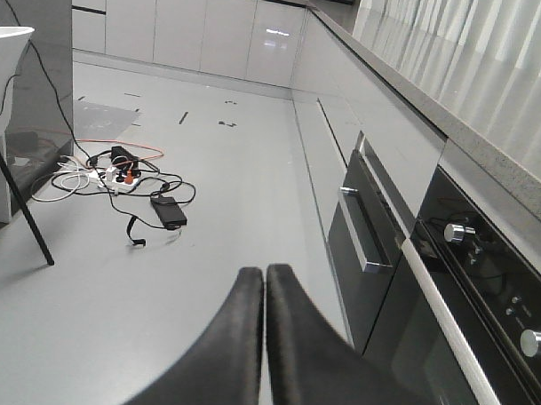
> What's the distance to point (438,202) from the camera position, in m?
approximately 0.85 meters
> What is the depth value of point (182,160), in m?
approximately 2.40 meters
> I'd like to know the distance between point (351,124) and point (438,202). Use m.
approximately 0.83 meters
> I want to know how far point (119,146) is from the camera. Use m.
approximately 2.20 meters
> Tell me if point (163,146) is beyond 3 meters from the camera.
no
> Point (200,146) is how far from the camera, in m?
approximately 2.61 meters
